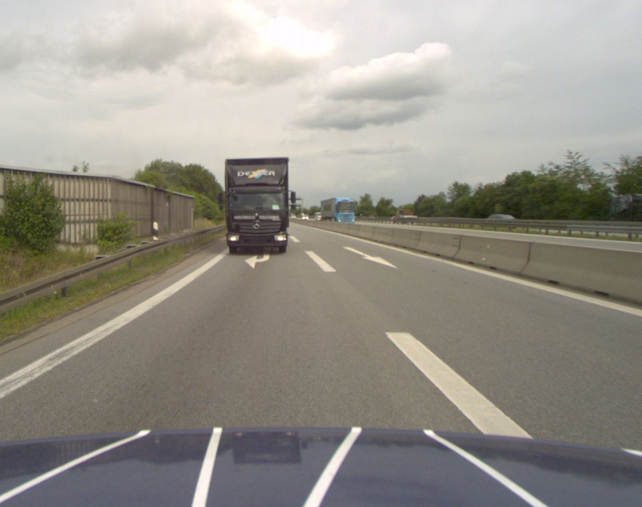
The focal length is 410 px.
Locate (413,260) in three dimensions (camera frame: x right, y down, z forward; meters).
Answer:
(2.88, 0.20, 15.24)

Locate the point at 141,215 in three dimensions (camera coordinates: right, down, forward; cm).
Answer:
(-816, -168, 1723)

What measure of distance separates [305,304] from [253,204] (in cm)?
969

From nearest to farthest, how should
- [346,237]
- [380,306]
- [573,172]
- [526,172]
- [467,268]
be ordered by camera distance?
[380,306] → [467,268] → [346,237] → [573,172] → [526,172]

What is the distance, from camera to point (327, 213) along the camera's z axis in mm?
69566

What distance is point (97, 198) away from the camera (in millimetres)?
13150

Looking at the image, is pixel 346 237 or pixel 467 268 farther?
pixel 346 237

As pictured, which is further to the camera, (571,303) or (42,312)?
(571,303)

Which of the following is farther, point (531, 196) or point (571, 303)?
point (531, 196)

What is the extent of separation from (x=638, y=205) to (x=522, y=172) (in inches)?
1663

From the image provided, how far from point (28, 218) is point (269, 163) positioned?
31.3ft

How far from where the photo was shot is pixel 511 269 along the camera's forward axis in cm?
1164

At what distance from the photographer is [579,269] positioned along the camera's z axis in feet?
31.2

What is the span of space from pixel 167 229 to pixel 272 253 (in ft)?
27.4

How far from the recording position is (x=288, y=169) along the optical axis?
16.9m

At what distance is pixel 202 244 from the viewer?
21077mm

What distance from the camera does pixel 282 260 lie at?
14443 mm

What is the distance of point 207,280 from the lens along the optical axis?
397 inches

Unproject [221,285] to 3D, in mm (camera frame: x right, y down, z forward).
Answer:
(-2386, 765, 9440)

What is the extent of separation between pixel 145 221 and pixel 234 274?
30.0 ft

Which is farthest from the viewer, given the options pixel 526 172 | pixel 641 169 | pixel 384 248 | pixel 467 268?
pixel 526 172

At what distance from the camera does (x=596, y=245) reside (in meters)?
22.6

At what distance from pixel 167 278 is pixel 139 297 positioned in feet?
8.32
